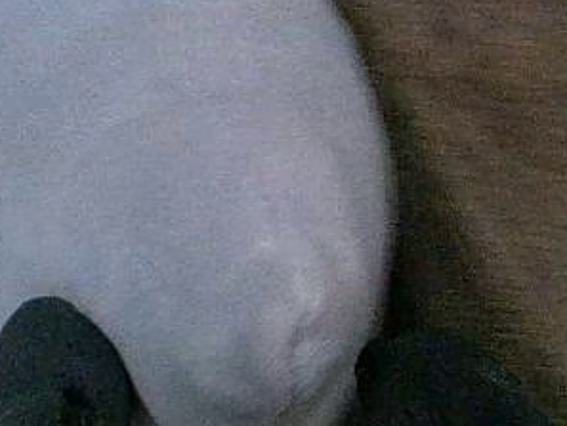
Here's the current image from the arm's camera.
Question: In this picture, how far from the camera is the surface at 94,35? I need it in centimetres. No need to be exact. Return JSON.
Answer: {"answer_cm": 10}

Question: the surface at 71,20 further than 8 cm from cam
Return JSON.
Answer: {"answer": true}

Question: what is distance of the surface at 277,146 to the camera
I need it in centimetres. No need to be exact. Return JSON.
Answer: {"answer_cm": 9}

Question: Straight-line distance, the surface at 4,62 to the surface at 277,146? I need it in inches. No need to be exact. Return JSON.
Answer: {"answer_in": 2}

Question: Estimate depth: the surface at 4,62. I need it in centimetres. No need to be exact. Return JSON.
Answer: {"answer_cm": 11}

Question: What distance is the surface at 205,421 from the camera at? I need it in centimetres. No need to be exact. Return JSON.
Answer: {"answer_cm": 9}

